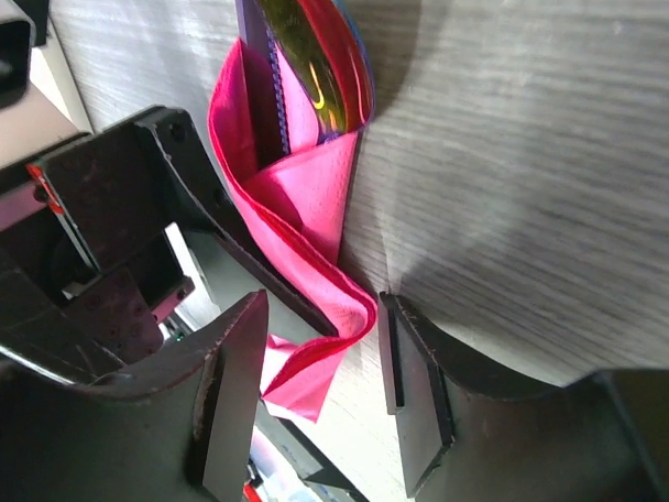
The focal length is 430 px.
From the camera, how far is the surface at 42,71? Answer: 0.32 m
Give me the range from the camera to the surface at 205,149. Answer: 0.21 m
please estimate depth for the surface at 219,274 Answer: 0.20 m
